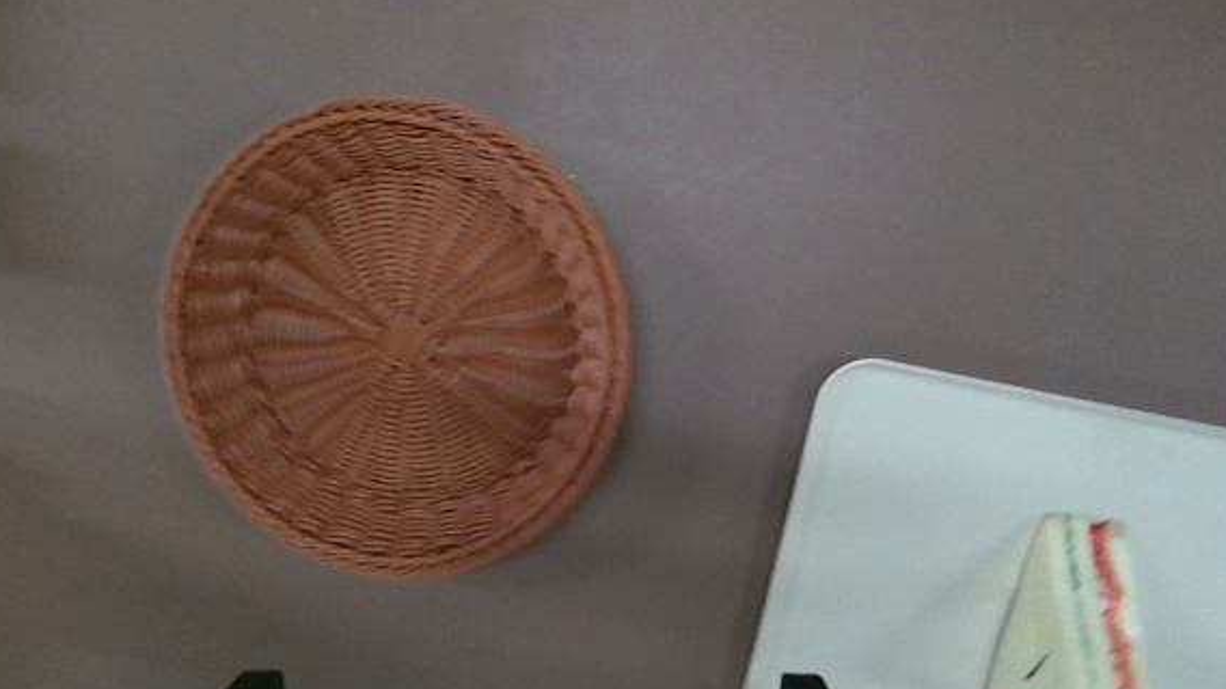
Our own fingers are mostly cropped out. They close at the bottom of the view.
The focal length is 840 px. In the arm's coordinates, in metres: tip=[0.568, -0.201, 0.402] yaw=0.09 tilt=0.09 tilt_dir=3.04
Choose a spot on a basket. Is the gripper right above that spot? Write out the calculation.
Basket: pixel (396, 335)
Spot straight below the gripper: (632, 402)
Error right in the picture ≈ -0.152 m
Error up in the picture ≈ 0.046 m
Picture right, in the arm's axes = (cos(yaw), sin(yaw)) = (cos(0.09), sin(0.09)) = (0.996, 0.090)
Picture up, in the arm's axes = (-sin(yaw), cos(yaw)) = (-0.090, 0.996)
Move = error right × picture right + error up × picture up = -0.152 × (0.996, 0.090) + 0.046 × (-0.090, 0.996) = (-0.156, 0.032) m
Goal = tip + move = (0.568, -0.201) + (-0.156, 0.032) = (0.412, -0.169) m
Distance to move = √((-0.156)² + 0.032²) = 0.159 m
Lined up (within 0.02 m)? 0.159 ≥ 0.02, so no
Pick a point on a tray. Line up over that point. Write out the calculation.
Tray: pixel (920, 510)
Spot straight below the gripper: (632, 402)
Error right in the picture ≈ 0.189 m
Error up in the picture ≈ -0.072 m
Picture right, in the arm's axes = (cos(yaw), sin(yaw)) = (cos(0.09), sin(0.09)) = (0.996, 0.090)
Picture up, in the arm's axes = (-sin(yaw), cos(yaw)) = (-0.090, 0.996)
Move = error right × picture right + error up × picture up = 0.189 × (0.996, 0.090) + (-0.072) × (-0.090, 0.996) = (0.195, -0.055) m
Goal = tip + move = (0.568, -0.201) + (0.195, -0.055) = (0.763, -0.256) m
Distance to move = √(0.195² + (-0.055)²) = 0.203 m
Lined up before moving (within 0.02 m)? 0.203 ≥ 0.02, so no
